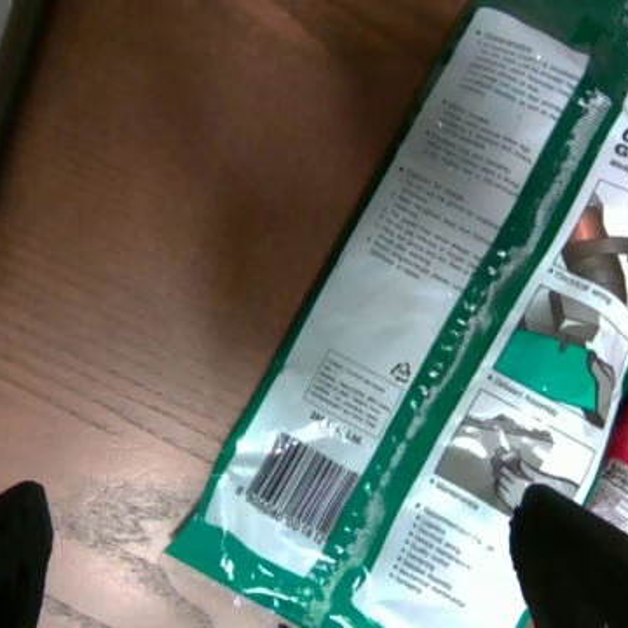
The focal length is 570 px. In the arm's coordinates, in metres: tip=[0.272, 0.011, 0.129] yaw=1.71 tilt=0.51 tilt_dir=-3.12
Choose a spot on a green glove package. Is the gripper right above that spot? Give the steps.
Green glove package: pixel (597, 121)
Where the gripper would land: (248, 419)
Gap right in the image ≈ 0.135 m
Gap up in the image ≈ 0.119 m
Image right, in the arm's axes = (cos(yaw), sin(yaw)) = (cos(1.71), sin(1.71)) = (-0.139, 0.990)
Image up, in the arm's axes = (-sin(yaw), cos(yaw)) = (-0.990, -0.139)
Move = gap right · image right + gap up · image up = 0.135 · (-0.139, 0.990) + 0.119 · (-0.990, -0.139) = (-0.137, 0.117) m
Goal = tip + move = (0.272, 0.011) + (-0.137, 0.117) = (0.135, 0.128) m
Length of the move = √((-0.137)² + 0.117²) = 0.180 m
Lined up (within 0.02 m)? 0.180 ≥ 0.02, so no
